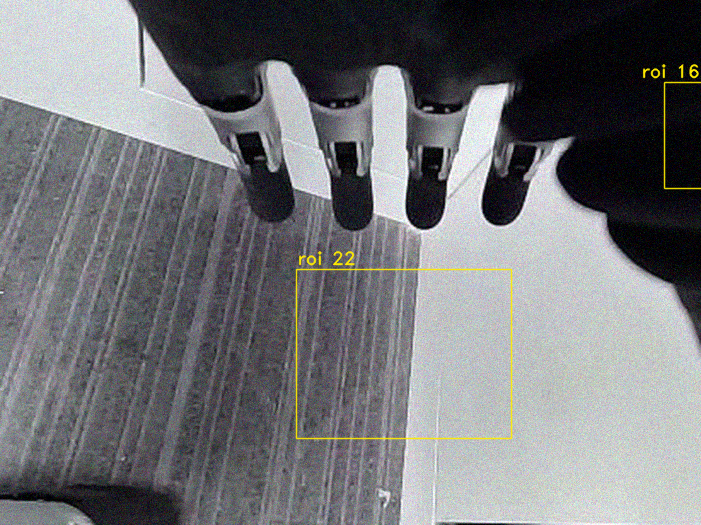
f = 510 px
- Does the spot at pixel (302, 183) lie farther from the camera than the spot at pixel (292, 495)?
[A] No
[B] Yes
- [B] Yes
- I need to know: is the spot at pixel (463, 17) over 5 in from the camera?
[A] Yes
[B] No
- [B] No
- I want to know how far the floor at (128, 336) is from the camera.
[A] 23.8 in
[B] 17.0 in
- [A] 23.8 in
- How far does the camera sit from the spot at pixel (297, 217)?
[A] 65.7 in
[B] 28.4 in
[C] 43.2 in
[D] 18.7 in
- [B] 28.4 in
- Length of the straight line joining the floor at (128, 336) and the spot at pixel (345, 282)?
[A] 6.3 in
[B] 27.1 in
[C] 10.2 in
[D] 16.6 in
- [C] 10.2 in
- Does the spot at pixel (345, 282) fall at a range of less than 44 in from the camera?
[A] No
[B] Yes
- [B] Yes
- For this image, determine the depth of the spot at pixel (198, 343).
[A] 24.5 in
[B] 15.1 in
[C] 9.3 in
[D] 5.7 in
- [A] 24.5 in
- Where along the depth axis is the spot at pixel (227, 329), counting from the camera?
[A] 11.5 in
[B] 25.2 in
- [B] 25.2 in
